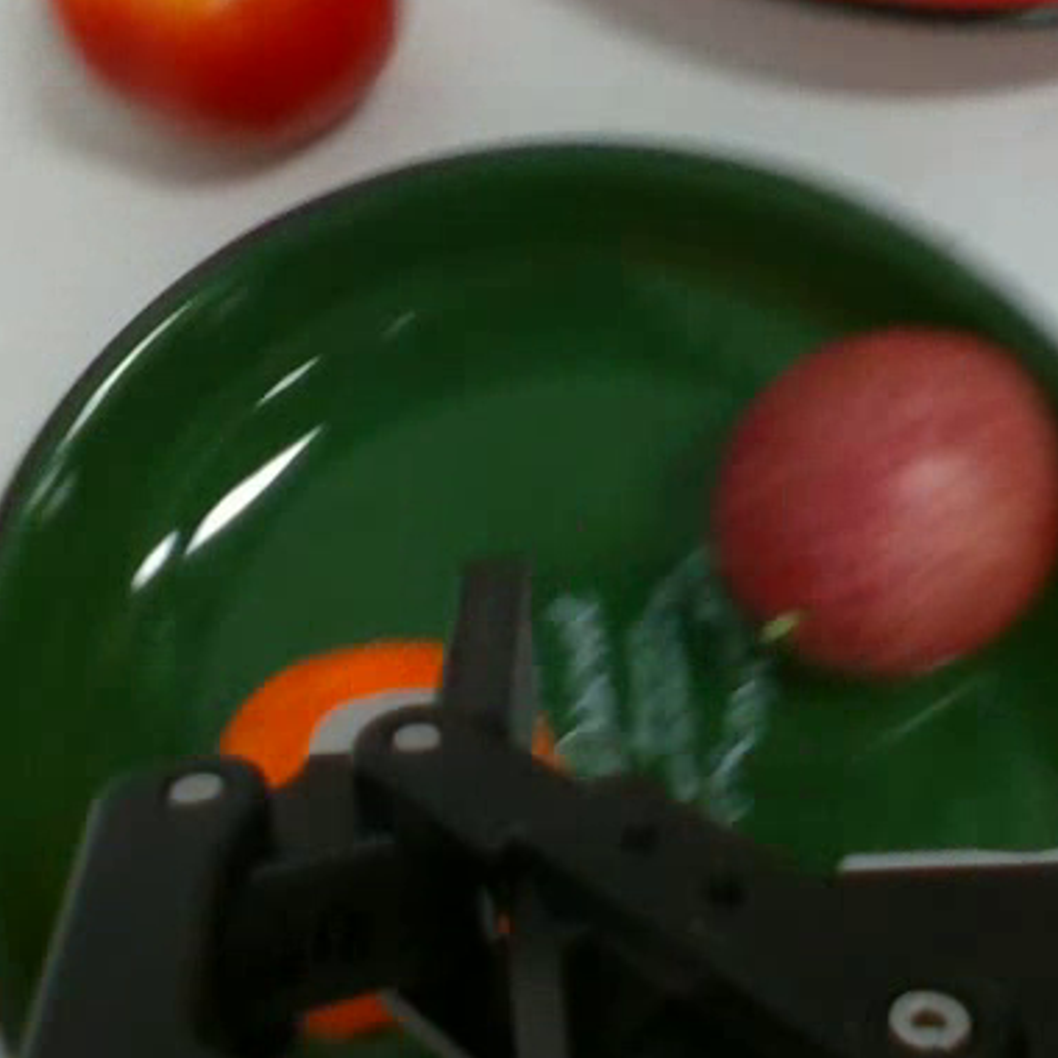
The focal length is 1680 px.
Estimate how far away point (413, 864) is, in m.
0.129
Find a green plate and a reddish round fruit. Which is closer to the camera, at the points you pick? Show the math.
Green plate: at (474, 354), depth ≈ 33.6 cm
Reddish round fruit: at (895, 483), depth ≈ 28.1 cm
Depths: 28.1 < 33.6
Closer to the camera: reddish round fruit
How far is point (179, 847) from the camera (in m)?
0.119
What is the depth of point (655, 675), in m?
0.314
